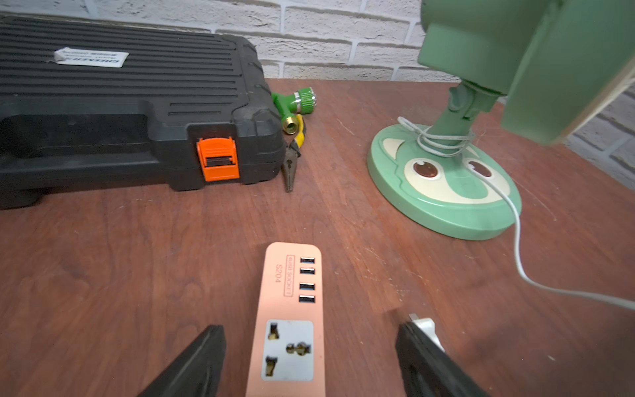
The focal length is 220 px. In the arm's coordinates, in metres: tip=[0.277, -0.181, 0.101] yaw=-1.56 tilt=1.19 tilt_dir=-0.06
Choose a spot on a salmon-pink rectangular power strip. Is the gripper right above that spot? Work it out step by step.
Salmon-pink rectangular power strip: pixel (287, 349)
Spot straight below the gripper: (296, 354)
Error right in the image ≈ -0.005 m
Error up in the image ≈ 0.003 m
Image right, in the arm's axes = (cos(yaw), sin(yaw)) = (cos(-1.56), sin(-1.56)) = (0.011, -1.000)
Image up, in the arm's axes = (-sin(yaw), cos(yaw)) = (1.000, 0.011)
Move = error right × image right + error up × image up = -0.005 × (0.011, -1.000) + 0.003 × (1.000, 0.011) = (0.003, 0.005) m
Goal = tip + move = (0.277, -0.181) + (0.003, 0.005) = (0.280, -0.176) m
Distance to move = √(0.003² + 0.005²) = 0.006 m
Lined up (within 0.02 m)? 0.006 < 0.02, so yes
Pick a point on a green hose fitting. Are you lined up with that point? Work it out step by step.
Green hose fitting: pixel (294, 104)
Spot straight below the gripper: (296, 354)
Error right in the image ≈ -0.018 m
Error up in the image ≈ 0.341 m
Image right, in the arm's axes = (cos(yaw), sin(yaw)) = (cos(-1.56), sin(-1.56)) = (0.011, -1.000)
Image up, in the arm's axes = (-sin(yaw), cos(yaw)) = (1.000, 0.011)
Move = error right × image right + error up × image up = -0.018 × (0.011, -1.000) + 0.341 × (1.000, 0.011) = (0.341, 0.022) m
Goal = tip + move = (0.277, -0.181) + (0.341, 0.022) = (0.618, -0.159) m
Distance to move = √(0.341² + 0.022²) = 0.342 m
Lined up (within 0.02 m)? 0.342 ≥ 0.02, so no
